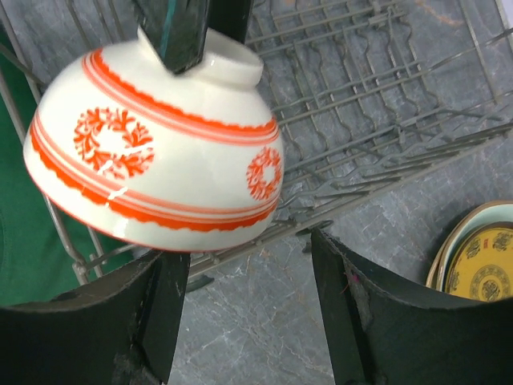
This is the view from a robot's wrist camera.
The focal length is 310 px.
Does a rightward nudge carry the yellow-and-dark plate seen at (x=479, y=274) toward the centre or away from the centre of the image?
(A) away from the centre
(B) toward the centre
A
To tow the dark green cloth seen at (x=36, y=272) toward the nearer side edge of the picture, do you pull it left?
(A) no
(B) yes
B
Suppose you trimmed away the right half of the picture. Would most of the bowl seen at (x=163, y=160) remain?
(A) no
(B) yes
B
